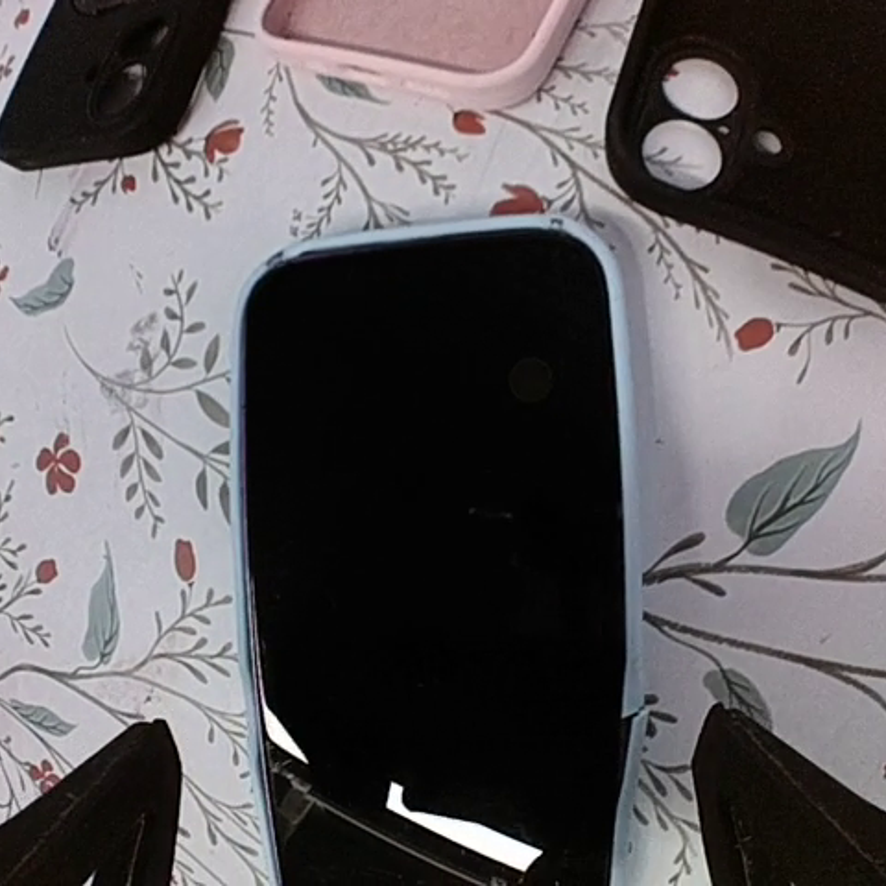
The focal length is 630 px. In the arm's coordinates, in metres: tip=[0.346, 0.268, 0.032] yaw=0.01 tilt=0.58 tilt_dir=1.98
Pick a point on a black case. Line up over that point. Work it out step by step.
Black case: pixel (861, 83)
Going straight down, the gripper lands at: (453, 733)
Offset right in the picture ~ 0.093 m
Offset up in the picture ~ 0.126 m
Picture right, in the arm's axes = (cos(yaw), sin(yaw)) = (cos(0.01), sin(0.01)) = (1.000, 0.010)
Picture up, in the arm's axes = (-sin(yaw), cos(yaw)) = (-0.010, 1.000)
Move = offset right * picture right + offset up * picture up = 0.093 * (1.000, 0.010) + 0.126 * (-0.010, 1.000) = (0.092, 0.127) m
New position = tip + move = (0.346, 0.268) + (0.092, 0.127) = (0.438, 0.395) m
Length of the move = sqrt(0.092**2 + 0.127**2) = 0.157 m
Already lined up (within 0.02 m)? 0.157 >= 0.02, so no
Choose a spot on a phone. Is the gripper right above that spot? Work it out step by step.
Phone: pixel (434, 499)
Going straight down, the gripper lands at: (453, 733)
Offset right in the picture ~ -0.003 m
Offset up in the picture ~ 0.043 m
Picture right, in the arm's axes = (cos(yaw), sin(yaw)) = (cos(0.01), sin(0.01)) = (1.000, 0.010)
Picture up, in the arm's axes = (-sin(yaw), cos(yaw)) = (-0.010, 1.000)
Move = offset right * picture right + offset up * picture up = -0.003 * (1.000, 0.010) + 0.043 * (-0.010, 1.000) = (-0.003, 0.043) m
New position = tip + move = (0.346, 0.268) + (-0.003, 0.043) = (0.343, 0.311) m
Length of the move = sqrt((-0.003)**2 + 0.043**2) = 0.043 m
Lined up (within 0.02 m)? 0.043 >= 0.02, so no
